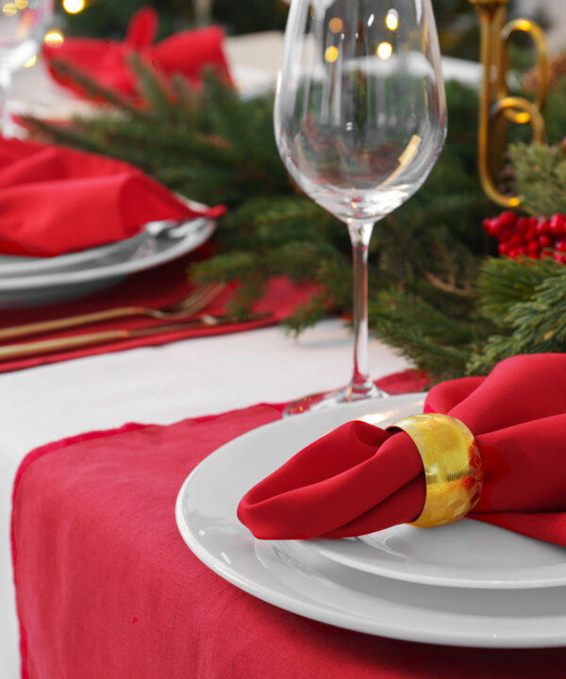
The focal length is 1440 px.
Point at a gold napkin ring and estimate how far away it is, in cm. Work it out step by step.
Pixel: (445, 467)
Edges: (434, 413), (456, 521)
Span in pixels = √((456 - 434)² + (521 - 413)²) = 110 px
True span ≈ 4.4 cm
Depth = focal length × true span / span in pixels = 1440 × 4.4 / 110 = 57.6 cm
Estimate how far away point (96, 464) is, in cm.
71.6
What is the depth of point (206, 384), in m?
0.841
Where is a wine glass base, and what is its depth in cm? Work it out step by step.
Pixel: (332, 400)
Edges: (283, 410), (387, 393)
Span in pixels = √((387 - 283)² + (410 - 393)²) = 105 px
True span ≈ 5.7 cm
Depth = focal length × true span / span in pixels = 1440 × 5.7 / 105 = 78.2 cm
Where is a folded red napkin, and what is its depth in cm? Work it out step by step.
Pixel: (141, 43)
Edges: (47, 62), (223, 51)
Span in pixels = √((223 - 47)² + (62 - 51)²) = 176 px
True span ≈ 20.8 cm
Depth = focal length × true span / span in pixels = 1440 × 20.8 / 176 = 170.2 cm
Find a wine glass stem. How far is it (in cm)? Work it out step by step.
Pixel: (359, 307)
Edges: (359, 223), (361, 396)
Span in pixels = √((361 - 359)² + (396 - 223)²) = 173 px
True span ≈ 9.1 cm
Depth = focal length × true span / span in pixels = 1440 × 9.1 / 173 = 75.7 cm
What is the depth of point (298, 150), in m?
0.724
